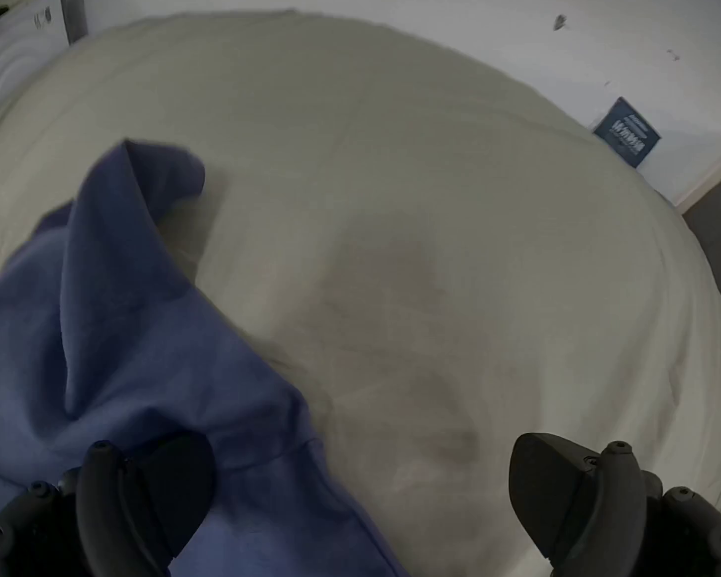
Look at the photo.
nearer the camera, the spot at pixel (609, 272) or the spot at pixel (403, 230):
spot at pixel (403, 230)
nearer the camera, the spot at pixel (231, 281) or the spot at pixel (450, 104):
spot at pixel (231, 281)
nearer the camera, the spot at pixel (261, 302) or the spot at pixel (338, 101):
spot at pixel (261, 302)
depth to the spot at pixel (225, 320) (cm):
9.9
